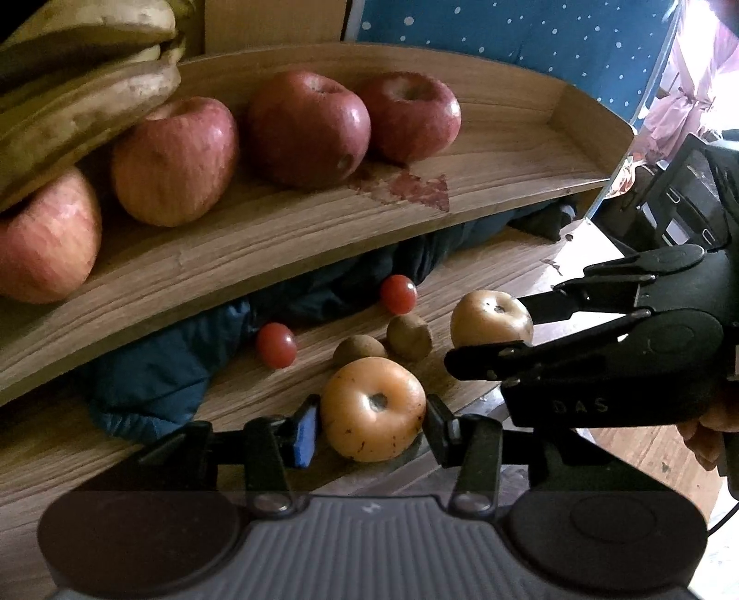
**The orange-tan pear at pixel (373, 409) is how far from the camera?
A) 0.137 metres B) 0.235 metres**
A

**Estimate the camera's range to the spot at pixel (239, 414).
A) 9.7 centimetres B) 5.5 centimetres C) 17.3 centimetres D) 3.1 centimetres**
C

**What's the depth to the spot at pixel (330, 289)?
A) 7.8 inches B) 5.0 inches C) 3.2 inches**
A

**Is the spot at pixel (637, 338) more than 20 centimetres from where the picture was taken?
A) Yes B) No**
B

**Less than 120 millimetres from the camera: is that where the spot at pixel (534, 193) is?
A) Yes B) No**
B

